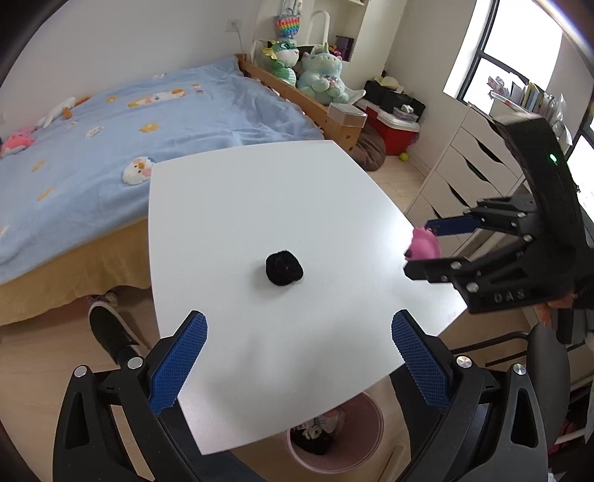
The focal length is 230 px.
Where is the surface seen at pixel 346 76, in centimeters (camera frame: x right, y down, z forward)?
(31.8, -119.9, 121.0)

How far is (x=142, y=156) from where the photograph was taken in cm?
38.7

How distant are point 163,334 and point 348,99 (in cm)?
125.2

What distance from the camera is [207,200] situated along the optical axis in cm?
27.0

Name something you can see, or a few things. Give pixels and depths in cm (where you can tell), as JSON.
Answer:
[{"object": "black shoe", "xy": [111, 330], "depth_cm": 43.9}, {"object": "pink trash bin", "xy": [334, 434], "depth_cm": 47.3}, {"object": "blue blanket", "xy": [130, 122], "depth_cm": 53.4}, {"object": "pink toy", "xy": [425, 245], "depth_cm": 17.6}, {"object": "black chair", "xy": [546, 356]}, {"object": "black fuzzy ring", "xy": [284, 267]}]

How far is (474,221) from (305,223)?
0.191 metres

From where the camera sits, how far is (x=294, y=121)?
0.490m

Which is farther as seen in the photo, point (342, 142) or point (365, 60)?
point (365, 60)

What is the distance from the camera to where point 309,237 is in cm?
26.3

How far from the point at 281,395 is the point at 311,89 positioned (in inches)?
47.16

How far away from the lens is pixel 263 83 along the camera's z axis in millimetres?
742

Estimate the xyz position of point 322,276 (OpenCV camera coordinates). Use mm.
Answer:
(23, 26, 236)

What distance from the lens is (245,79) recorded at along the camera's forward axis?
779mm

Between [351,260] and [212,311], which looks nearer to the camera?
[212,311]

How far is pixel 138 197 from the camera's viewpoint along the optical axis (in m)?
0.352

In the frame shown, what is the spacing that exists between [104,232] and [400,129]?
164.8cm

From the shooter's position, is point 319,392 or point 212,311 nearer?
point 319,392

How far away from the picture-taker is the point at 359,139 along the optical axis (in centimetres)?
130.2
